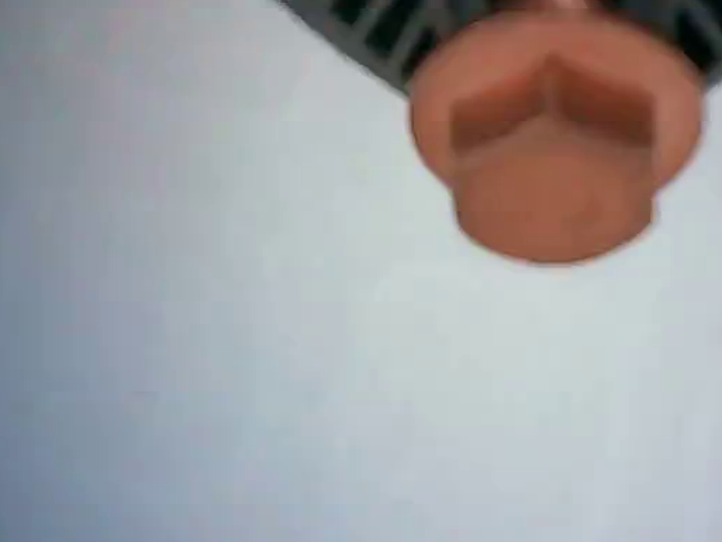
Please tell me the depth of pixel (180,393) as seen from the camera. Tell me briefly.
That's 28.1 centimetres.

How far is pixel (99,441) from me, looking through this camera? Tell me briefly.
I'd estimate 28.7 centimetres.

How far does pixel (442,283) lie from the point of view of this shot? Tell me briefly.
26.4 centimetres, roughly.

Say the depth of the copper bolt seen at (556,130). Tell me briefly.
Approximately 6.6 centimetres.

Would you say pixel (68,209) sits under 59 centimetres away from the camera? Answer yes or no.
Yes

